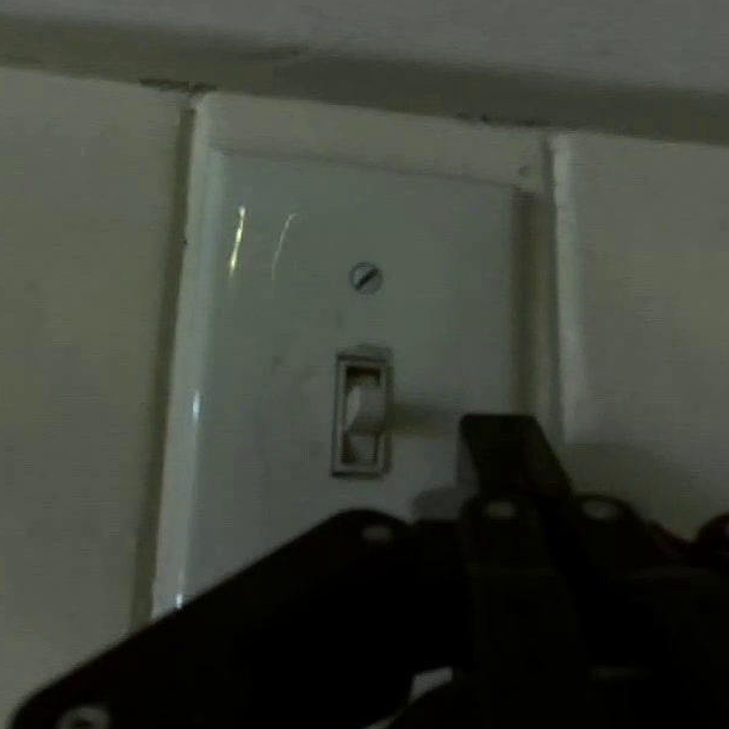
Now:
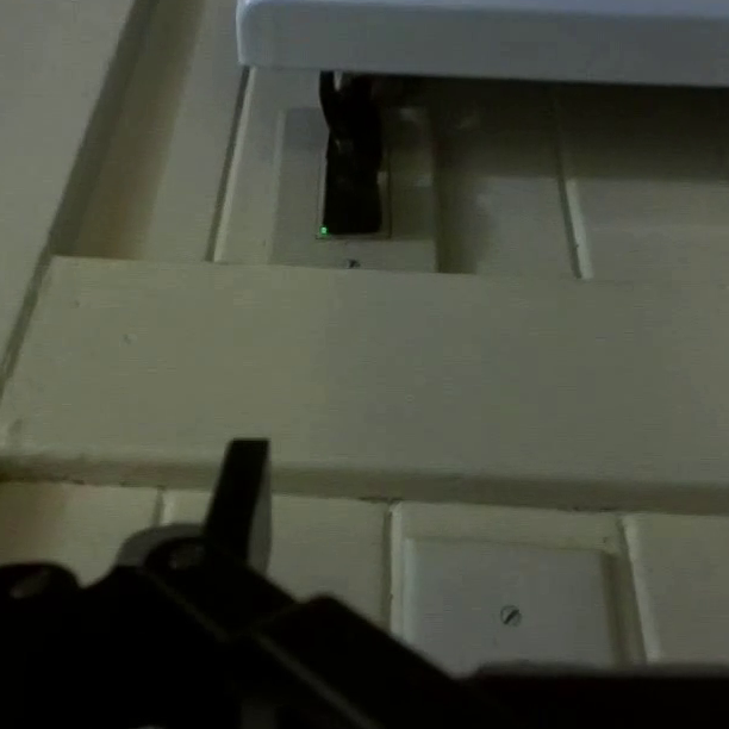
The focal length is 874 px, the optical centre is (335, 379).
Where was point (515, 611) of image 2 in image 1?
[373, 271]
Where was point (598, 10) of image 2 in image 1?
out of view
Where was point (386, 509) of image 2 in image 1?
[186, 102]
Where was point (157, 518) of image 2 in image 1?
out of view
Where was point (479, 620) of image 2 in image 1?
[317, 282]
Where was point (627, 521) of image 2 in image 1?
[557, 143]
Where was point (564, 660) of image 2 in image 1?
[438, 347]
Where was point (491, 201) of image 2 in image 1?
out of view
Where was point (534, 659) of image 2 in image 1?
[394, 344]
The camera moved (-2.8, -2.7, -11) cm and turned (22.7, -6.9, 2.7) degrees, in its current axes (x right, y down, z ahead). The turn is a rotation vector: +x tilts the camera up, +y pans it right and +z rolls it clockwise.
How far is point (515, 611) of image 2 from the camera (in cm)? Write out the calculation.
Same point in image 1: (373, 271)
Lens distortion: small
Corrected for the turn = (373, 271) rotated by (-22.7, 6.9, -2.7) degrees = (487, 621)
Parallax in x = 487 - 515 = -28 px
Pixels from centre = 487 - 335 = 152 px
Depth = (focal length * move right - pixels from centre * move ahead) / parallax = (874 * (-2.8) - 152 * (-11)) / (-28) = (-2447.2 - (-1672)) / (-28) = -775.2 / (-28) = 27.7 cm
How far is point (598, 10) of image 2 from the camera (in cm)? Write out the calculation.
Same point in image 1: out of view, so can't triangulate
Depth ≈ 35.3 cm
